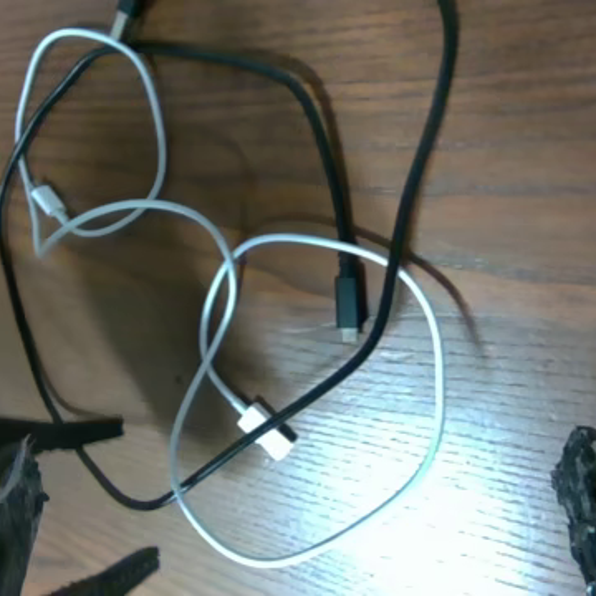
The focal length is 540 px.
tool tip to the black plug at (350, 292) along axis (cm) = 12
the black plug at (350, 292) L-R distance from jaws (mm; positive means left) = -25
